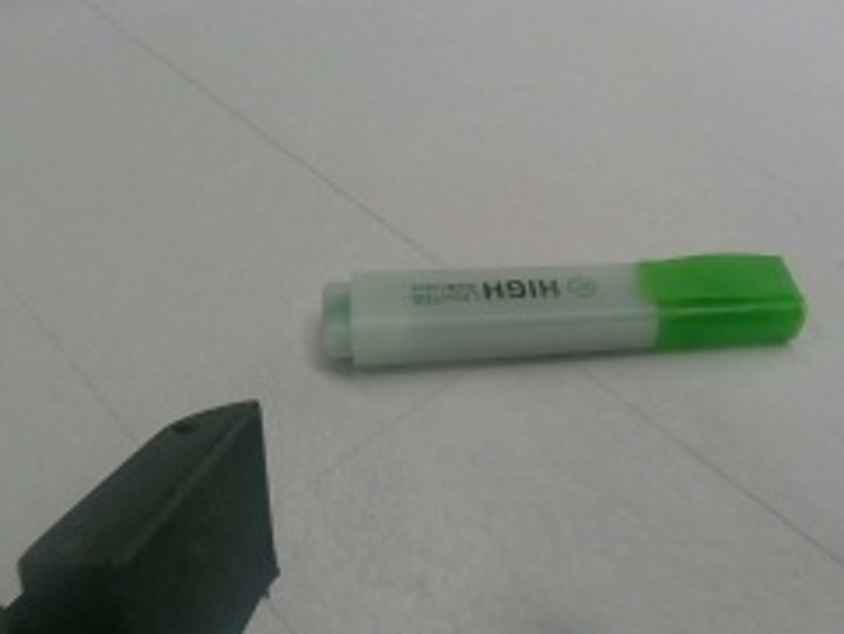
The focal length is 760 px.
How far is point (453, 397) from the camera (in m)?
0.187
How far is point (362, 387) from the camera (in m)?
0.188
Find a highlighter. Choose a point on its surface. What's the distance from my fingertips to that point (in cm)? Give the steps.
Where the fingertips would meet: pixel (552, 446), depth ≈ 11.2 cm
Highlighter: pixel (565, 309), depth ≈ 18.8 cm
Forward = object depth − fingertip depth = 18.8 − 11.2 = 7.6 cm
Right of the fingertips ≈ 0.9 cm
Down from the fingertips ≈ -2.9 cm
Straight-line distance = √(forward² + right² + down²) = √(7.6² + 0.9² + (-2.9)²) = 8.2 cm
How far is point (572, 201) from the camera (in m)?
0.237
